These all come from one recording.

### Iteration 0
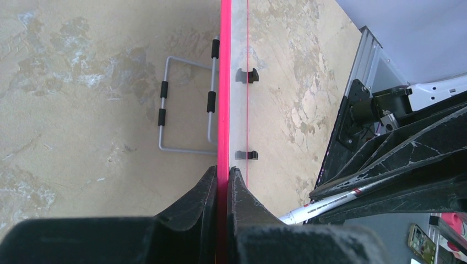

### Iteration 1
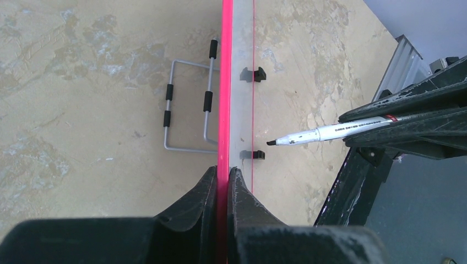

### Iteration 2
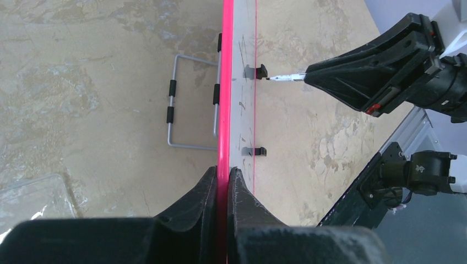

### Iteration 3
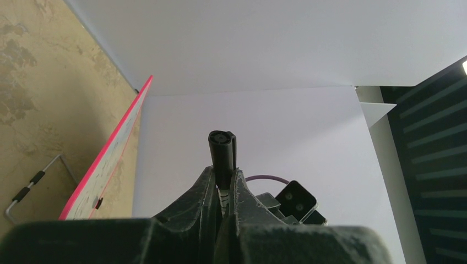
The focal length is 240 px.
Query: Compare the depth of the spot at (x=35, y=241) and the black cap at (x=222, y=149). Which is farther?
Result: black cap at (x=222, y=149)
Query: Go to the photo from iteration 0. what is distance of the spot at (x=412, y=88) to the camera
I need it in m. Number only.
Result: 0.477
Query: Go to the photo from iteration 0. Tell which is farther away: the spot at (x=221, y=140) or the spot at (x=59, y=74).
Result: spot at (x=59, y=74)
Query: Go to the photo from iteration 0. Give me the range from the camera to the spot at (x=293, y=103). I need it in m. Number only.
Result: 0.523
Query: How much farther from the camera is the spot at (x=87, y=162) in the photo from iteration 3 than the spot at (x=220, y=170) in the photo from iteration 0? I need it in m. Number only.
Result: 0.467
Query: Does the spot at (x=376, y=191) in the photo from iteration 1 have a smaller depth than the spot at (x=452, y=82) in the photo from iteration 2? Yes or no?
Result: No.
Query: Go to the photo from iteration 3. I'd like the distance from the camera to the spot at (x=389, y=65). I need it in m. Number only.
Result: 0.871
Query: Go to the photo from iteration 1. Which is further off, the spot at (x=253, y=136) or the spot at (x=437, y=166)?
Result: spot at (x=437, y=166)
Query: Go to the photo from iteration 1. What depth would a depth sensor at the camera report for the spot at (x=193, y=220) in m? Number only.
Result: 0.071
